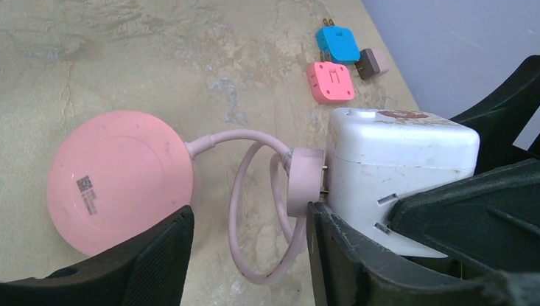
Camera-to-point 324,181 range?
(A) 14.5 cm
(B) 26.2 cm
(C) 47.5 cm
(D) 8.0 cm
=> A
I'm trying to tell which is farther from the camera, point 389,297 or point 425,40.
(A) point 389,297
(B) point 425,40
=> B
If you measured straight from point 412,25 to point 389,297 with a ruler, what would you get?
(A) 38.7 cm
(B) 92.9 cm
(C) 60.0 cm
(D) 143.9 cm
=> C
Is point 465,223 more in the foreground than point 412,25?
(A) Yes
(B) No
=> A
